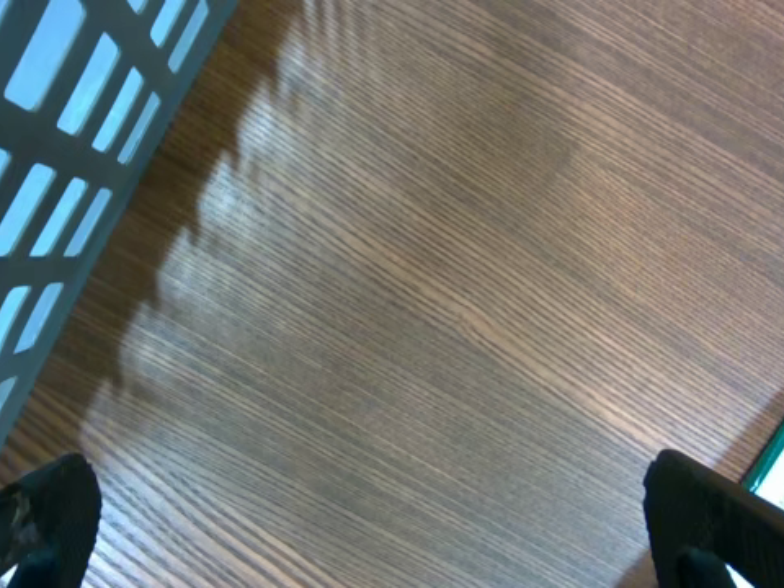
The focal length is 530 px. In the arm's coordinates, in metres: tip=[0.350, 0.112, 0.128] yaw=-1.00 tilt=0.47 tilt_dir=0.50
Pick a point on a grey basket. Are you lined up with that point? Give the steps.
Grey basket: pixel (20, 92)
Going straight down, the gripper lands at: (362, 376)
Gap right in the image: about -0.087 m
Gap up in the image: about 0.084 m
Image right, in the arm's axes = (cos(yaw), sin(yaw)) = (cos(-1.00), sin(-1.00)) = (0.540, -0.841)
Image up, in the arm's axes = (-sin(yaw), cos(yaw)) = (0.841, 0.540)
Move = gap right * image right + gap up * image up = -0.087 * (0.540, -0.841) + 0.084 * (0.841, 0.540) = (0.024, 0.119) m
Target = tip + move = (0.350, 0.112) + (0.024, 0.119) = (0.374, 0.231) m
Distance to move = sqrt(0.024^2 + 0.119^2) = 0.121 m
Lined up (within 0.02 m)? 0.121 >= 0.02, so no
